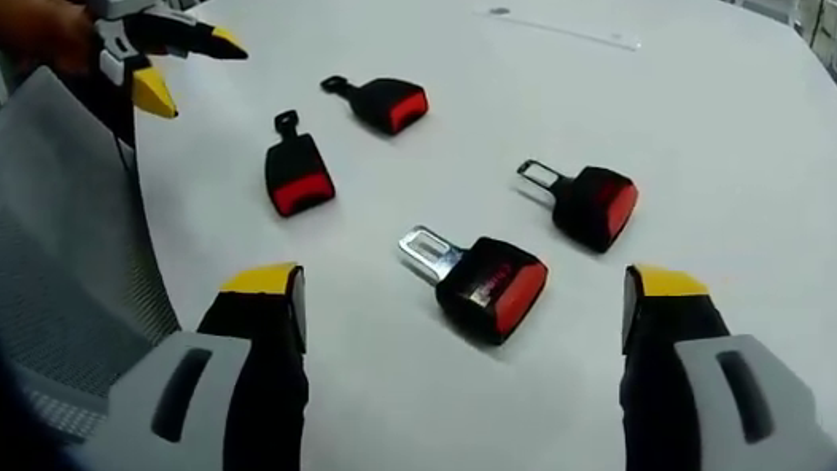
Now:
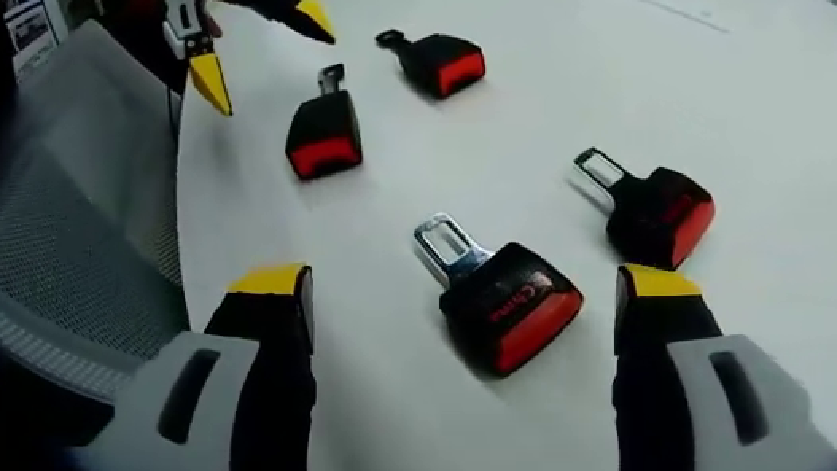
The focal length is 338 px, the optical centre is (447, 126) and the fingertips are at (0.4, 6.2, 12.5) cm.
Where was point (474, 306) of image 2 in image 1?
[463, 291]
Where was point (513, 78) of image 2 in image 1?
[453, 111]
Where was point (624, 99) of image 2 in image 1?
[550, 118]
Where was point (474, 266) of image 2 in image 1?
[455, 260]
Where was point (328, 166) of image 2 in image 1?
[306, 202]
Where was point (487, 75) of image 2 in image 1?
[430, 111]
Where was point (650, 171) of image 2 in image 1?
[579, 170]
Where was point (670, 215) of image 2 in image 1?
[600, 199]
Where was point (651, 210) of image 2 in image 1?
[584, 198]
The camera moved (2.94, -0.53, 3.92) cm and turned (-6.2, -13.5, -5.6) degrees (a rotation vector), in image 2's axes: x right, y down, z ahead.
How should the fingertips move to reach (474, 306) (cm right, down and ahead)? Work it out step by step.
Match in image 1: (463, 291)
Lens distortion: large, but it mostly cancels out here
With the camera's turn undone = (463, 291) rotated by (6.2, 13.5, 5.6) degrees = (528, 257)
Parallax in x = 528 − 474 = 54 px
Pixels from centre = 528 − 447 = 81 px
Depth = (focal length × move right − pixels from centre × move ahead) ÷ parallax = (338 × 2.94 − 81 × 3.92) ÷ 54 = (993.72 − 317.52) ÷ 54 = 676.2 ÷ 54 = 12.5 cm
Right of the camera ≈ 1.1 cm
Down from the camera ≈ 7.4 cm
From the fingertips = (right, down, depth) − fingertips = (1.1, 7.4, 12.5) − (0.4, 6.2, 12.5) = (0.7, 1.2, 0.0) cm
Between the fingers? maybe
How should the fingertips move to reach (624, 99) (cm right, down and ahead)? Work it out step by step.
Match in image 1: (550, 118)
Lens distortion: too large to triangulate
Depth ≈ 24.1 cm
Right of the camera ≈ 14.0 cm
Down from the camera ≈ -2.2 cm
From the fingertips = (right, down, depth) − fingertips = (14.0, -2.2, 24.1) − (0.4, 6.2, 12.5) = (13.6, -8.4, 11.6) cm
Between the fingers? no
